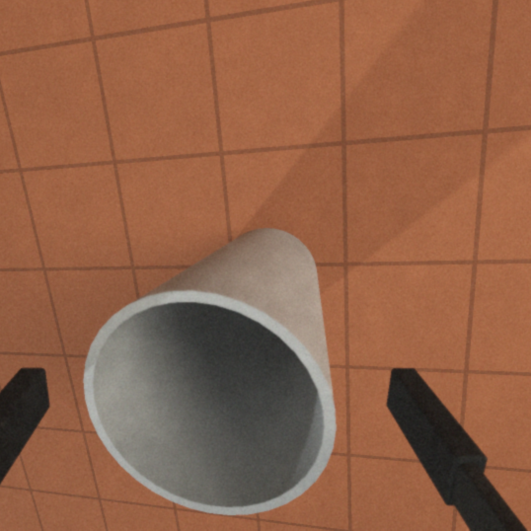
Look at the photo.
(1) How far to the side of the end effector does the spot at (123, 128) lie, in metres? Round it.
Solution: I'd say 0.05 metres to the left.
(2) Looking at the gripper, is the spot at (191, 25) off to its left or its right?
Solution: Pretty sure it's left.
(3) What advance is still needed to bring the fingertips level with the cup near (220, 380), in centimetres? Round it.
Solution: I'd say 4 centimetres.
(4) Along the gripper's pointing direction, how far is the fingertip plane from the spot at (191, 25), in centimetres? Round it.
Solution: 11 centimetres along the approach axis.
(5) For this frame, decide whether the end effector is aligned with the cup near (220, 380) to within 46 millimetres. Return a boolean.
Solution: True
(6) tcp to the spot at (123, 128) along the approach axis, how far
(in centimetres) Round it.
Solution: That'd be 12 centimetres.
